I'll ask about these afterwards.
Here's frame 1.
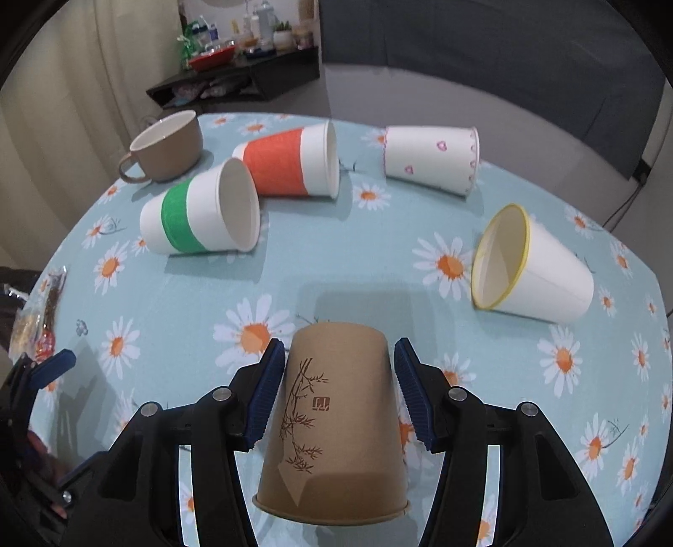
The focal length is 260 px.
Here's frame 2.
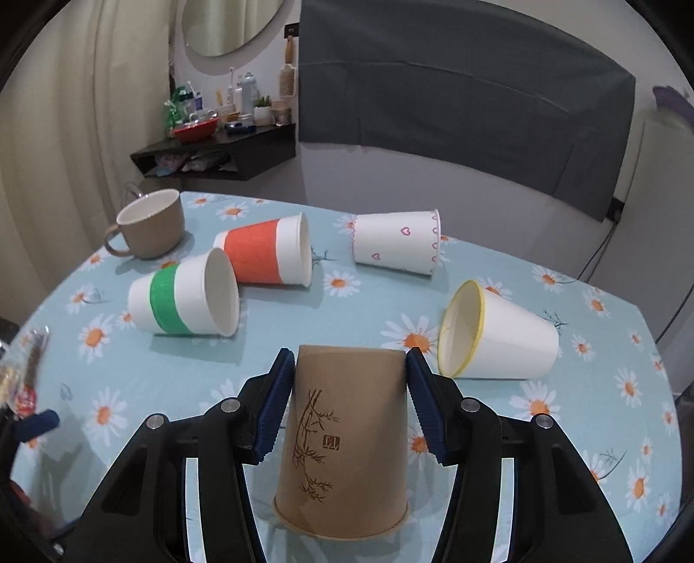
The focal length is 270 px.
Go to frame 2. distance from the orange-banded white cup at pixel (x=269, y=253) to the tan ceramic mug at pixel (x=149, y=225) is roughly 18 centimeters
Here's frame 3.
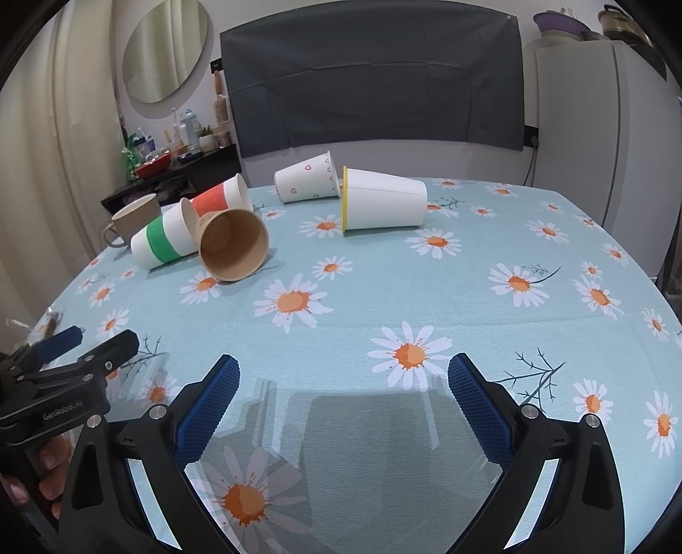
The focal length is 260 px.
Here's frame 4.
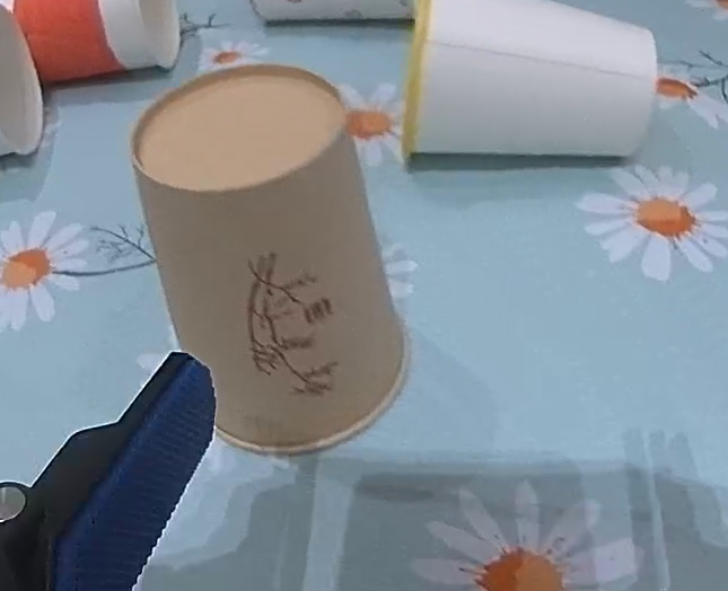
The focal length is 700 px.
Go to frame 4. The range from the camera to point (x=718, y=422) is 18 centimeters.
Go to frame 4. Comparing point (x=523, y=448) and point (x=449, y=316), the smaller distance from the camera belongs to point (x=523, y=448).
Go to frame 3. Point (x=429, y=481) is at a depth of 10 centimeters.
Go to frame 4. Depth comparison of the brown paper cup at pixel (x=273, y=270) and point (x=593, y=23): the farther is point (x=593, y=23).
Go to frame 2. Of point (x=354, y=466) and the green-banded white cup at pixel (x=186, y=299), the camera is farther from the green-banded white cup at pixel (x=186, y=299).
